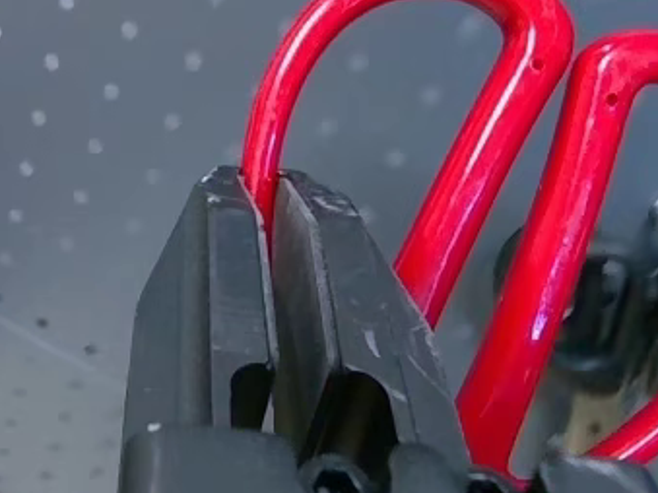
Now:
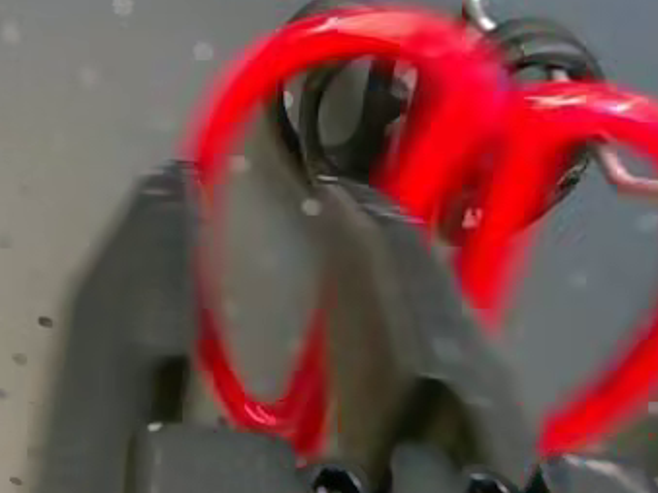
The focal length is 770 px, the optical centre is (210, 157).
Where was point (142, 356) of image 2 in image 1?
on the gripper
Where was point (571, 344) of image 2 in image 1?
out of view
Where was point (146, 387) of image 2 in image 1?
on the gripper
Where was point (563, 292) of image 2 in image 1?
out of view
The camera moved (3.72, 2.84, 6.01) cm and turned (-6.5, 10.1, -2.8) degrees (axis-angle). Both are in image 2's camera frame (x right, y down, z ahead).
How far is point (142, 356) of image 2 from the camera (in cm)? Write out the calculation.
Match in image 1: it moves with the camera, so can't triangulate
Estimated depth ≈ 7.9 cm
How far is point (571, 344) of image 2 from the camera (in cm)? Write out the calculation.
Match in image 1: out of view, so can't triangulate
Estimated depth ≈ 21.9 cm
